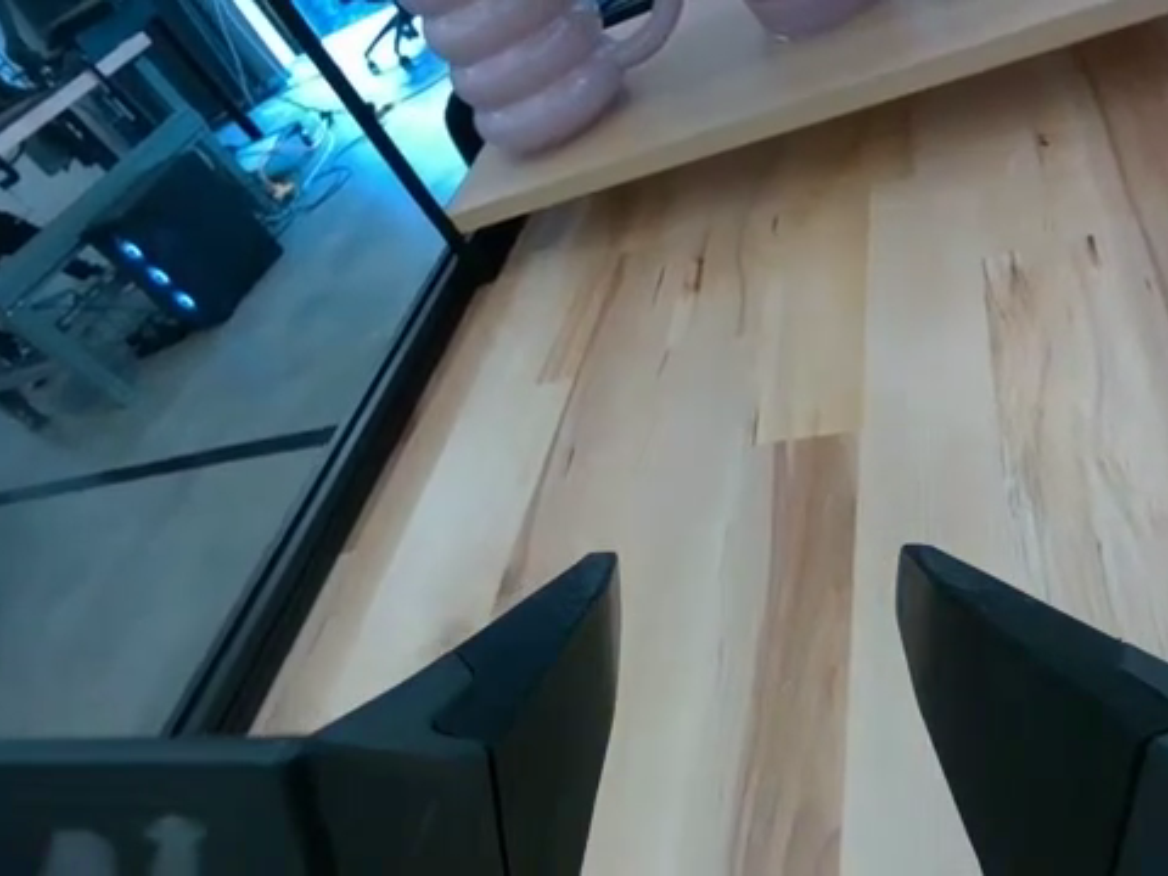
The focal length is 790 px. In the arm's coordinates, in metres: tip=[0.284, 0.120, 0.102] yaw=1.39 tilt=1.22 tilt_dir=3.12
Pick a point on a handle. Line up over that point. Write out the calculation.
Handle: at (638, 47)
Going straight down, the gripper lands at: (926, 862)
Offset right in the picture: about -0.044 m
Offset up in the picture: about 0.373 m
Picture right, in the arm's axes = (cos(yaw), sin(yaw)) = (cos(1.39), sin(1.39)) = (0.180, 0.984)
Picture up, in the arm's axes = (-sin(yaw), cos(yaw)) = (-0.984, 0.180)
Move = offset right * picture right + offset up * picture up = -0.044 * (0.180, 0.984) + 0.373 * (-0.984, 0.180) = (-0.375, 0.024) m
Target = tip + move = (0.284, 0.120) + (-0.375, 0.024) = (-0.091, 0.144) m
Distance to move = sqrt((-0.375)^2 + 0.024^2) = 0.376 m
Lined up to begin with (within 0.02 m)? 0.376 >= 0.02, so no
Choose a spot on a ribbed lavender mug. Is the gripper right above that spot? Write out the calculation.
Ribbed lavender mug: at (531, 52)
Going straight down, the gripper lands at: (926, 862)
Offset right in the picture: about -0.085 m
Offset up in the picture: about 0.335 m
Picture right, in the arm's axes = (cos(yaw), sin(yaw)) = (cos(1.39), sin(1.39)) = (0.180, 0.984)
Picture up, in the arm's axes = (-sin(yaw), cos(yaw)) = (-0.984, 0.180)
Move = offset right * picture right + offset up * picture up = -0.085 * (0.180, 0.984) + 0.335 * (-0.984, 0.180) = (-0.345, -0.023) m
Target = tip + move = (0.284, 0.120) + (-0.345, -0.023) = (-0.061, 0.097) m
Distance to move = sqrt((-0.345)^2 + (-0.023)^2) = 0.346 m
Lined up (within 0.02 m)? 0.346 >= 0.02, so no
